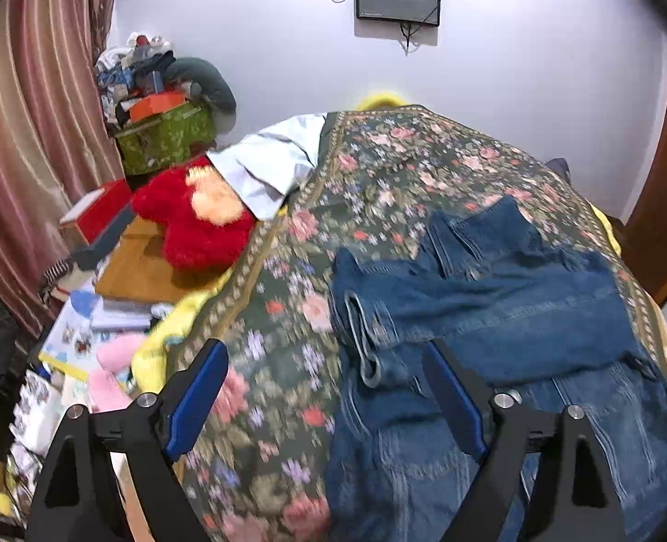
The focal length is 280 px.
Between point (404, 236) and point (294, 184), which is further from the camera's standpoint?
point (294, 184)

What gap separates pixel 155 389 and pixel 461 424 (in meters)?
0.293

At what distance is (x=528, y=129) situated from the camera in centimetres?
118.9

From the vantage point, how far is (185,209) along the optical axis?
42.8 cm

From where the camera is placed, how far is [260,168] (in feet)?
1.792

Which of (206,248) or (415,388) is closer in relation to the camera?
(415,388)

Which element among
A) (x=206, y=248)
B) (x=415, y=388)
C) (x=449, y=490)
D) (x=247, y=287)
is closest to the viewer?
(x=449, y=490)

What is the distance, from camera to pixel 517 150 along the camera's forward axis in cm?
64.2

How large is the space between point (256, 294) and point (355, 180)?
0.322 metres

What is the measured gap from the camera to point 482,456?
0.055 metres

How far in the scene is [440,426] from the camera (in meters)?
0.249

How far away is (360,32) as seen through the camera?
1.016 meters

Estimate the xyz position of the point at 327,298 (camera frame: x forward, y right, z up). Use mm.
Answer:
(333, -6, -32)

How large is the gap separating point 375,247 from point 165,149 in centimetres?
126.2

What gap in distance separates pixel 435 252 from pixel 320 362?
0.230 meters

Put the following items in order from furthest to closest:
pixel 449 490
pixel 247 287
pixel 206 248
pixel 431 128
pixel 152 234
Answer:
pixel 431 128, pixel 152 234, pixel 206 248, pixel 247 287, pixel 449 490

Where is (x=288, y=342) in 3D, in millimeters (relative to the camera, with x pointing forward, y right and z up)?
(279, -46, -73)

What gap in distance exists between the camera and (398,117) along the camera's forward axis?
2.254ft

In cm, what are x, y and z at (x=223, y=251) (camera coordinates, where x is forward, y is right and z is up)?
(44.2, -18.1, 3.2)

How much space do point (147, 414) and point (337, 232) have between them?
0.386 metres

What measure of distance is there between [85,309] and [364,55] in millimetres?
1532

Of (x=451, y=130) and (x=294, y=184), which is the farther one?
(x=451, y=130)

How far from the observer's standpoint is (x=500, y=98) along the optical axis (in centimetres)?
111.7
